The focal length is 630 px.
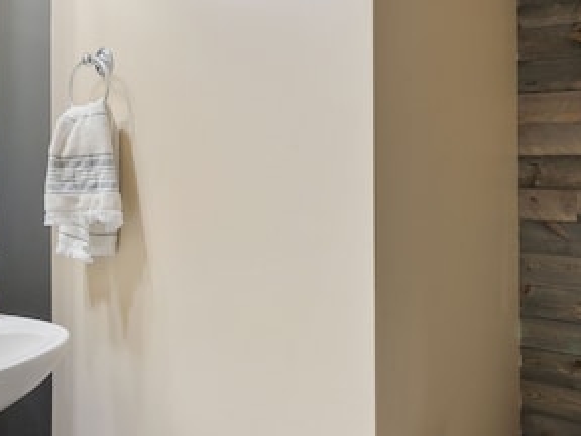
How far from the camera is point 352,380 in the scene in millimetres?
1237

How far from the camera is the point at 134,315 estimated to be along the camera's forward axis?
1.66 meters

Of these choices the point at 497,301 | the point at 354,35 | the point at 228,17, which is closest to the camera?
the point at 354,35

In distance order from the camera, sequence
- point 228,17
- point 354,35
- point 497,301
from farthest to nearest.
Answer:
point 497,301, point 228,17, point 354,35

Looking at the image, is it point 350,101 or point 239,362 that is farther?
point 239,362

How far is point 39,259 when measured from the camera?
1.87 meters

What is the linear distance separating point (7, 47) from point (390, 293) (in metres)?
1.27

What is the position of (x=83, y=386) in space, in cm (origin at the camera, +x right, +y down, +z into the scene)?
(-56, 45, 182)

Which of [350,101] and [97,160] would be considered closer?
[350,101]

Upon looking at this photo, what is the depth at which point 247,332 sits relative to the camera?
1406 mm

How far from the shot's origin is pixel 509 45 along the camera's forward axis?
1.65m

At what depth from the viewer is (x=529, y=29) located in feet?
5.45

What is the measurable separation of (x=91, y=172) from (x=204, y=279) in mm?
395

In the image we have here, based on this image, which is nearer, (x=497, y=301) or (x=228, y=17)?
(x=228, y=17)

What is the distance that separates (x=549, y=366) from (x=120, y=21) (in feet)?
4.82

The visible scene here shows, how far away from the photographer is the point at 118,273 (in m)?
1.69

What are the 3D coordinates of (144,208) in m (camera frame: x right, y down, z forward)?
(-0.36, -0.03, 1.60)

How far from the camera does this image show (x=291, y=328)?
1329 mm

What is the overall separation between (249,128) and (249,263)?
29 cm

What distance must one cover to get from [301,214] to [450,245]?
0.38m

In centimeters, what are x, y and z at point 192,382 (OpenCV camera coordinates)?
(-22, 38, 153)

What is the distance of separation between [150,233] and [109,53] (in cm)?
49

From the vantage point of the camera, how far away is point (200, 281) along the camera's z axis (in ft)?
4.88
